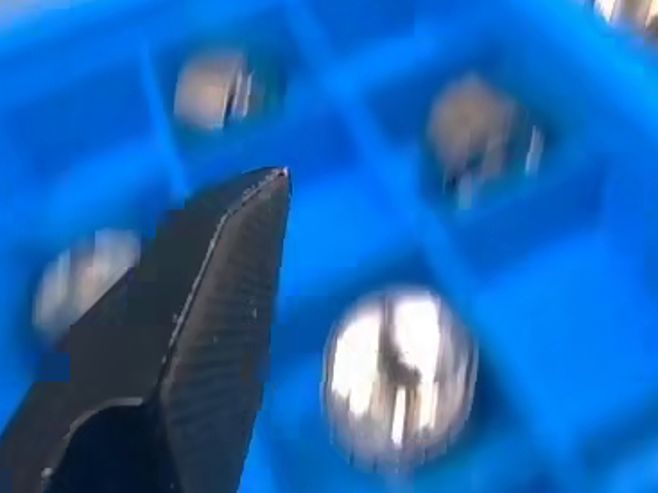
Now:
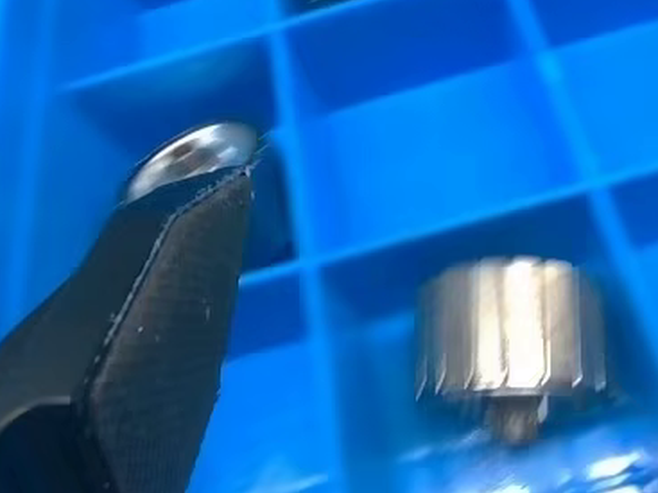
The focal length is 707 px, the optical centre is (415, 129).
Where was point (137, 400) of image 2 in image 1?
on the gripper
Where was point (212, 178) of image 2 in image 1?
on the gripper
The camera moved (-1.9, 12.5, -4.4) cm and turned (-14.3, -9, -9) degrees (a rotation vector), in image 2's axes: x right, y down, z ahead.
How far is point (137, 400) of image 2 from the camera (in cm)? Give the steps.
Match in image 1: it moves with the camera, so can't triangulate
Depth by eye ≈ 6.4 cm
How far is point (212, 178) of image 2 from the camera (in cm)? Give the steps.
Match in image 1: it moves with the camera, so can't triangulate
Depth by eye ≈ 9.1 cm
